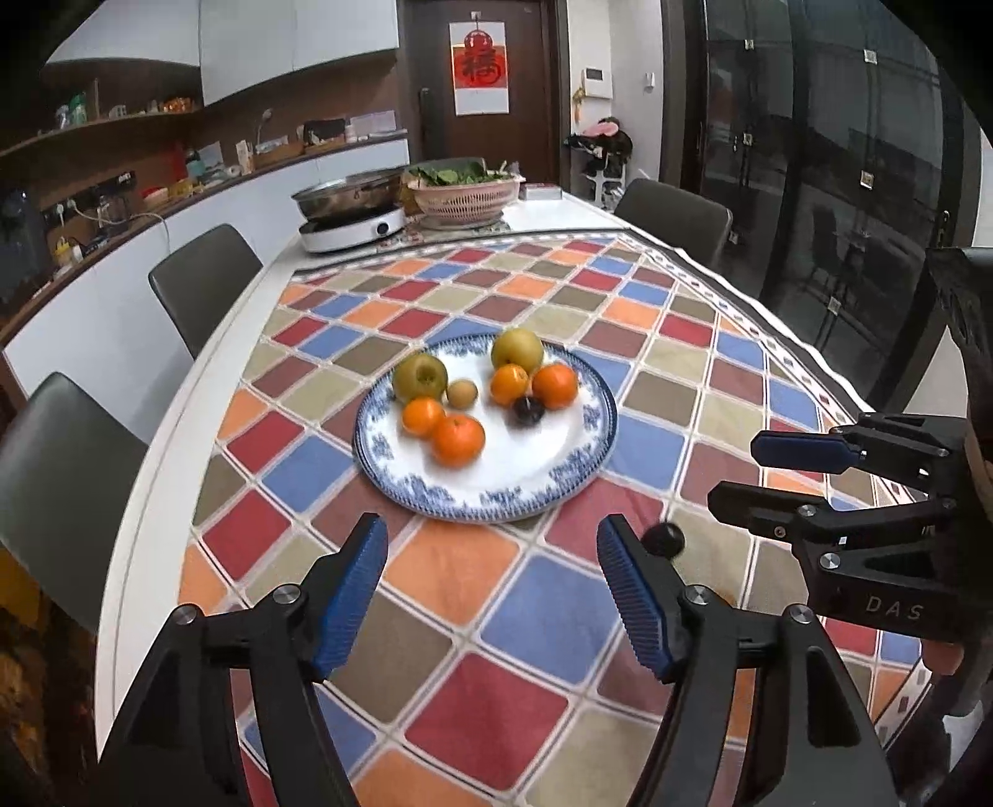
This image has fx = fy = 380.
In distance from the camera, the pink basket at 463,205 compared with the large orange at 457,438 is farther.
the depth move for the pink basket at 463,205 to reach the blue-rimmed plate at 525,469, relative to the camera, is closer
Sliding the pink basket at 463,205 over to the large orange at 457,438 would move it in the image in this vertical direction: down.
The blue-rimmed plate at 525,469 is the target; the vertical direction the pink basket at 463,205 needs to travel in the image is down.
